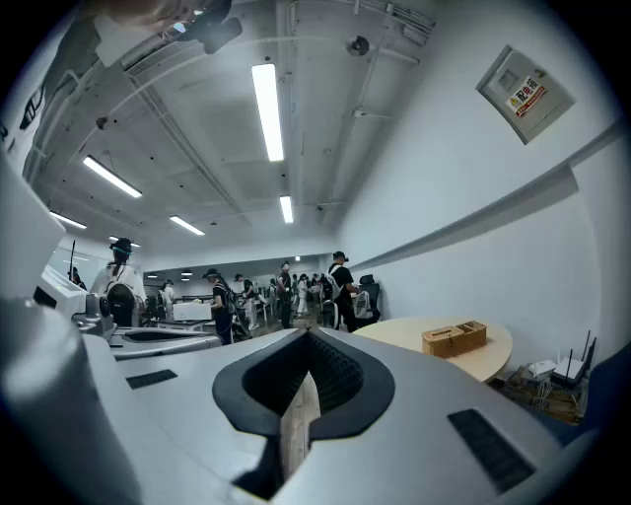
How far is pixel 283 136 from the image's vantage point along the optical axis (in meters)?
1.914

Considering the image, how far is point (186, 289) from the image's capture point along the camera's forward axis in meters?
4.929

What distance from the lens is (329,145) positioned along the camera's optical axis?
219.8cm

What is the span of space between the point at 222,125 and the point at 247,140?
46.5 cm

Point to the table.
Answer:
(497, 356)

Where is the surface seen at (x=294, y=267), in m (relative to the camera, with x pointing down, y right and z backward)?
(0.579, -0.716, -5.305)

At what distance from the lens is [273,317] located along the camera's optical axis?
193.67 inches

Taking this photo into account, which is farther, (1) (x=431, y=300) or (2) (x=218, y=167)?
(2) (x=218, y=167)

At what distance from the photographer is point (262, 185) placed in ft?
10.214

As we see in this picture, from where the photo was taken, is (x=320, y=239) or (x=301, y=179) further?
(x=320, y=239)

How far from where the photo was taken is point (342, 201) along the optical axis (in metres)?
3.517

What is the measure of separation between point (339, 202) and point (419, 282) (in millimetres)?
2549

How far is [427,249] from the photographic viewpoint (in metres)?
1.484

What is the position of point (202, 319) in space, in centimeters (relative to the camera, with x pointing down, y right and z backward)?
(108.5, -179.5, -195.4)

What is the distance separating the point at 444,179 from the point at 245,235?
5.056 metres

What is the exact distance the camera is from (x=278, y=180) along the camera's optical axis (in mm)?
3003

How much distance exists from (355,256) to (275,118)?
295.2 centimetres

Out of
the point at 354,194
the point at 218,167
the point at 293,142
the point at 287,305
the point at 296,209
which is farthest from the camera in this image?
the point at 296,209
